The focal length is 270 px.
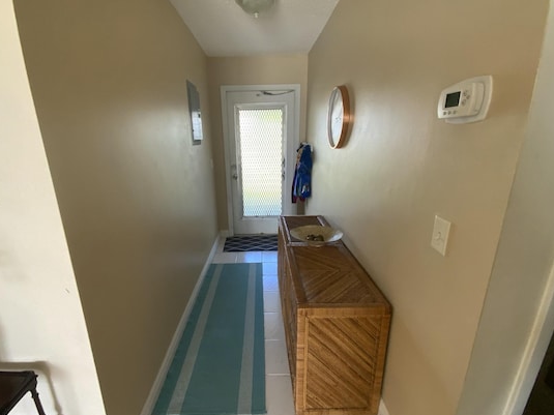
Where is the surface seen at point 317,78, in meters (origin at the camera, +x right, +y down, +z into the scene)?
(0.39, -1.31, 2.84)

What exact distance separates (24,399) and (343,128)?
2.12 meters

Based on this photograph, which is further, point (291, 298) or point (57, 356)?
point (291, 298)

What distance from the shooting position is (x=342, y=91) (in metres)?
1.87

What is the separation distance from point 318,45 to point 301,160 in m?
1.15

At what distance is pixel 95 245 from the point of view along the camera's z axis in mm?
968

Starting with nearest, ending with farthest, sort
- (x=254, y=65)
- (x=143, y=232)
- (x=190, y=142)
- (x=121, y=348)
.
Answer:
1. (x=121, y=348)
2. (x=143, y=232)
3. (x=190, y=142)
4. (x=254, y=65)

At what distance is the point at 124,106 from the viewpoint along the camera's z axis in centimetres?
121

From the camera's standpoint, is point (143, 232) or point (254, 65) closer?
point (143, 232)

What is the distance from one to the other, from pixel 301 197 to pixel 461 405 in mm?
2563

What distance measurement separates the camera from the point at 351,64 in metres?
1.82

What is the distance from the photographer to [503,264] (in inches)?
29.2

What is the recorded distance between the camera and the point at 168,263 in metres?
1.74

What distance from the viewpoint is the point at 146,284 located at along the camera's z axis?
55.2 inches

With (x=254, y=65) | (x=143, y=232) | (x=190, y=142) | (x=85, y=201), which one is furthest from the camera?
(x=254, y=65)

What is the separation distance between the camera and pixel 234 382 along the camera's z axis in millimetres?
1582

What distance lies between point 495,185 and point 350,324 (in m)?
0.84

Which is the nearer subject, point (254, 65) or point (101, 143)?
point (101, 143)

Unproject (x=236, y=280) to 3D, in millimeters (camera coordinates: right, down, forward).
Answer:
(-417, 743, 2713)

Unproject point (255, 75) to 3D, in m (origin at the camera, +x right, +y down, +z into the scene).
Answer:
(-0.28, -1.59, 3.33)

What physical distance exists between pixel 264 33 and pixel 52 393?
2.93m

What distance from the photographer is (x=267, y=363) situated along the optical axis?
1728mm

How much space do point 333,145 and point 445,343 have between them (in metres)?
1.55
